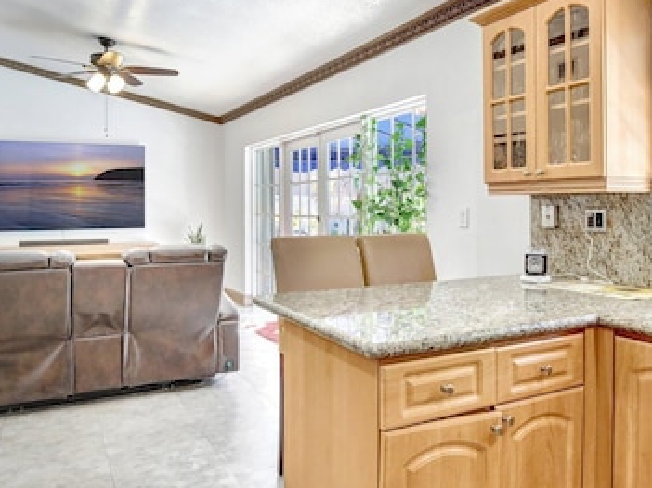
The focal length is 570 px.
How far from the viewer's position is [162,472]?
9.02 ft

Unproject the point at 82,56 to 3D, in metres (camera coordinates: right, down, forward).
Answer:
(-2.68, -2.07, 6.25)

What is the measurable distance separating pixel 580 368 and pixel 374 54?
2.85 m

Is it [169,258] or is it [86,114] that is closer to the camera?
[169,258]

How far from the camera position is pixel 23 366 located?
11.4ft

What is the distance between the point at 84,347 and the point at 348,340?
2647 mm

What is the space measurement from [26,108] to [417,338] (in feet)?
22.6

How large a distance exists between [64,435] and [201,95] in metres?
4.58

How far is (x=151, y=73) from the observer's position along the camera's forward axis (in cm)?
500

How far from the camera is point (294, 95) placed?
5.41 meters

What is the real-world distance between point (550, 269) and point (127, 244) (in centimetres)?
563

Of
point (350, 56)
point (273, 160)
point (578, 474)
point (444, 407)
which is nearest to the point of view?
point (444, 407)

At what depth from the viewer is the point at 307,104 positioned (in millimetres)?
5134

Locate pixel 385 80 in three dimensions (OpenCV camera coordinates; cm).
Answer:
(42, -115, 396)

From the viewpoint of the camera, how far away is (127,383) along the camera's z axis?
378 cm

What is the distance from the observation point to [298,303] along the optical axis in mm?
2057

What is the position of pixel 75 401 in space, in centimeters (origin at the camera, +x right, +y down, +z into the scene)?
(-162, 101, 375)

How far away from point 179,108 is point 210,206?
137 centimetres

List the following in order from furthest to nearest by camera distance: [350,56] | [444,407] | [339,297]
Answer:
[350,56], [339,297], [444,407]

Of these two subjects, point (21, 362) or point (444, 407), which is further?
point (21, 362)

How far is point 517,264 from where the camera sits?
2.98m

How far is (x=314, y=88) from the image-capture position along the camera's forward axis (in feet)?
16.4

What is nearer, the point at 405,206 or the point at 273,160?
the point at 405,206
